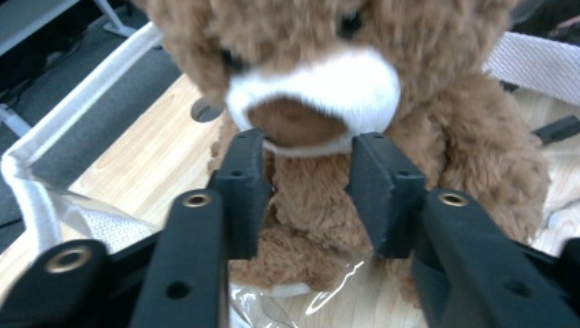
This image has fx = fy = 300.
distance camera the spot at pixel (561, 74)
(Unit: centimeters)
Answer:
15.3 centimeters
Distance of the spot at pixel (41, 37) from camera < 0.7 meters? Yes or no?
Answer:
no
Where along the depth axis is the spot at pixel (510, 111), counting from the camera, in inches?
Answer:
6.6 inches
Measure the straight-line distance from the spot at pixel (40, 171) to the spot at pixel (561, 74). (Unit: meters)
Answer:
1.678 meters
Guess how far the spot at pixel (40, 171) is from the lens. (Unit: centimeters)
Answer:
128.9 centimeters
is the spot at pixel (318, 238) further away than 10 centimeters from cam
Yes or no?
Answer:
yes
